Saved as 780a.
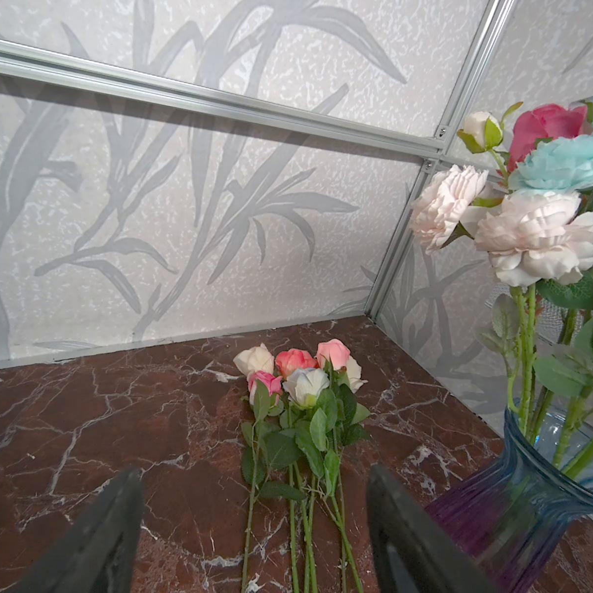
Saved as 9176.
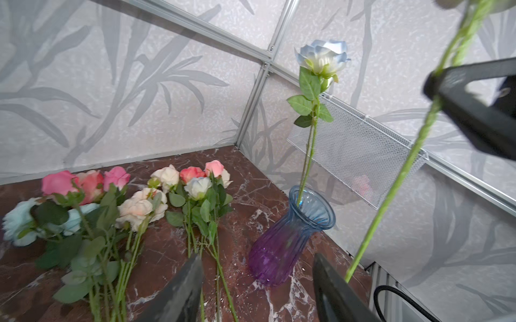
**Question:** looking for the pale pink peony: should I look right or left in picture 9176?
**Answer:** left

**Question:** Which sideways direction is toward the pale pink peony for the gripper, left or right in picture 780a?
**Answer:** right

